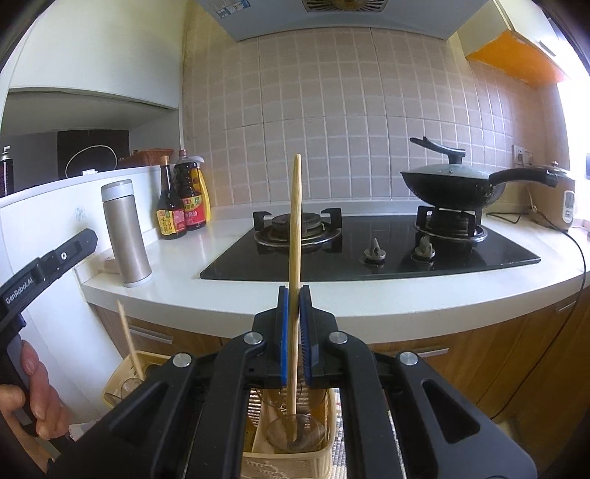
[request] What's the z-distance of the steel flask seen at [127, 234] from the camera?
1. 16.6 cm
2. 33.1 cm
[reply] 2
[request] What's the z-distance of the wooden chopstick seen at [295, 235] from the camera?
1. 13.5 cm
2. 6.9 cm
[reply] 1
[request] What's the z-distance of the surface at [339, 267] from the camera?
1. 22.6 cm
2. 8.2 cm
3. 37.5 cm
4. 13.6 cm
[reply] 3
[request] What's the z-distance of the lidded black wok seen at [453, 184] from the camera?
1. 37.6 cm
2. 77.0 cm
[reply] 1
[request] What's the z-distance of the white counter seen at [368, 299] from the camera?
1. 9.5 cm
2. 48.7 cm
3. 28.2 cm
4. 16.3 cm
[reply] 3
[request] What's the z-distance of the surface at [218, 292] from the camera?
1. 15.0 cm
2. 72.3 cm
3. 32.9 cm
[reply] 3
